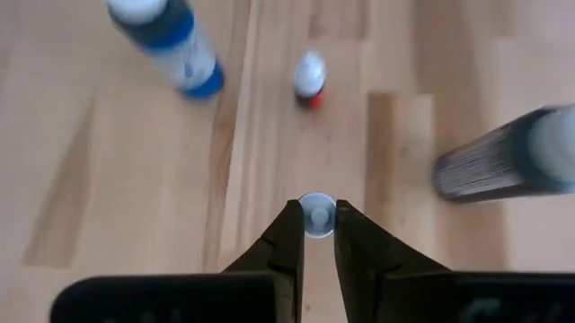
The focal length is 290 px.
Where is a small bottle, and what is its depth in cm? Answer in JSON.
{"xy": [516, 162], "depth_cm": 11.4}
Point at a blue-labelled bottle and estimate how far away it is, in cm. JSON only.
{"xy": [156, 21], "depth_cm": 12.8}
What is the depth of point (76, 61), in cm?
21.4
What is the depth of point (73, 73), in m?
0.212
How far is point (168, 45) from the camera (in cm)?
14.0
